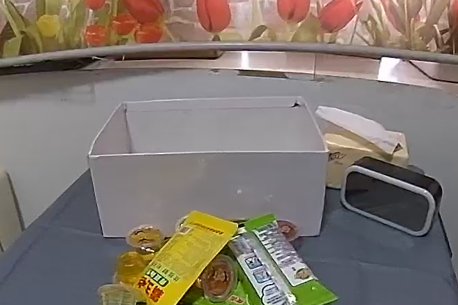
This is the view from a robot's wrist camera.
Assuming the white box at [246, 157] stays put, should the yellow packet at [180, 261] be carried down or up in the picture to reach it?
up
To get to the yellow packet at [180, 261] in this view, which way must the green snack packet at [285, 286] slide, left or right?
left
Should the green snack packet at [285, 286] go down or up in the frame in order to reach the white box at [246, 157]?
up
